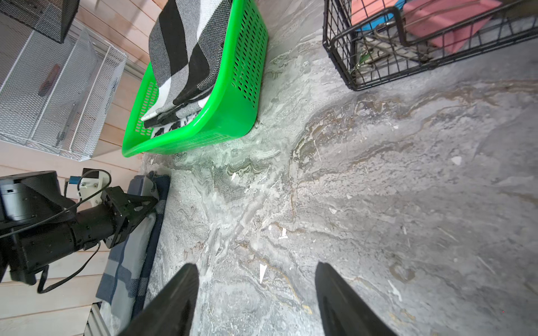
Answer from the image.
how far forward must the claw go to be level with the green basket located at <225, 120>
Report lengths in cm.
18.7 centimeters along the approach axis.
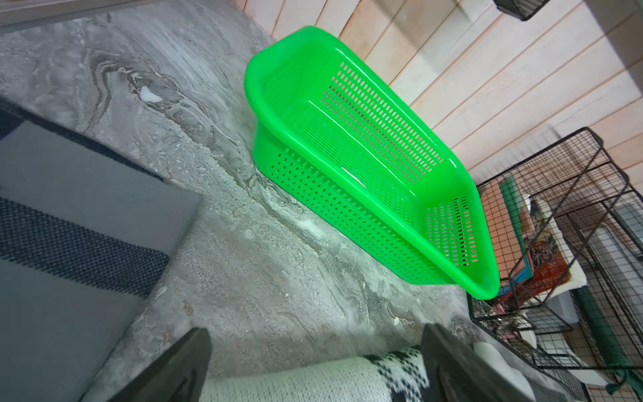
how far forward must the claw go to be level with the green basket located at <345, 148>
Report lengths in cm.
33.3 centimeters along the approach axis.
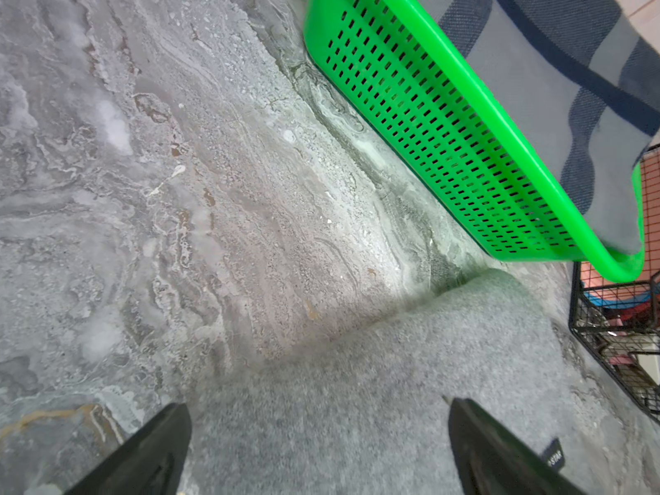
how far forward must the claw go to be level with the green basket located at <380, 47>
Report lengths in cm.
17.0 centimeters along the approach axis.
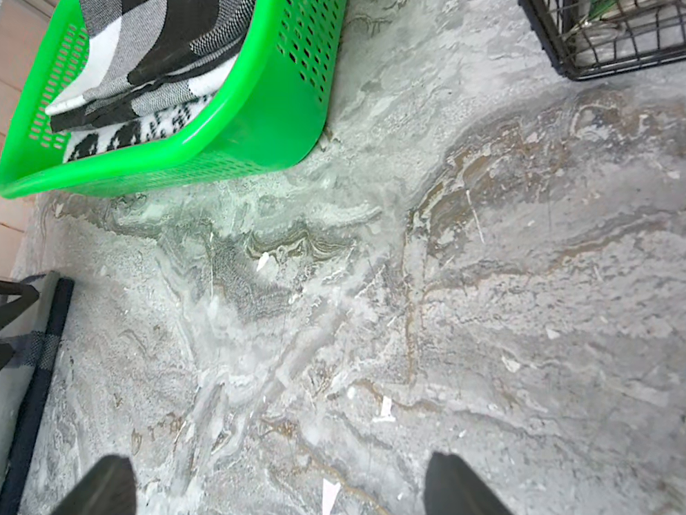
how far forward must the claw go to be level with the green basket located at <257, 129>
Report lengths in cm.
19.3 centimeters along the approach axis.
